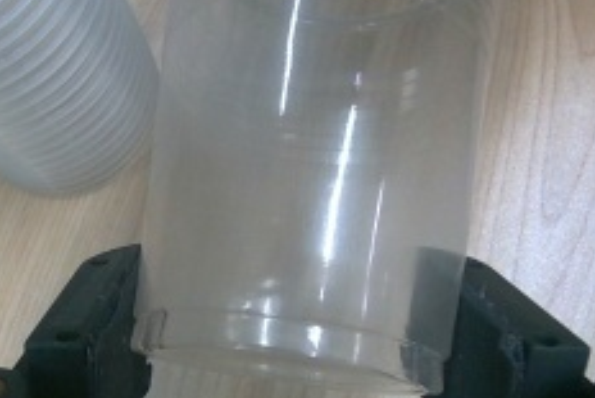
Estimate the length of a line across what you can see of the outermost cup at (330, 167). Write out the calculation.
Real span ≈ 5.0 cm
Edges: (154, 151), (471, 181)
Span in pixels = sqrt((471 - 154)^2 + (181 - 151)^2) = 318 px
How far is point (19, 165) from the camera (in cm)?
17.0
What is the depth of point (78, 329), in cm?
7.6
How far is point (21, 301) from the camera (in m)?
0.189
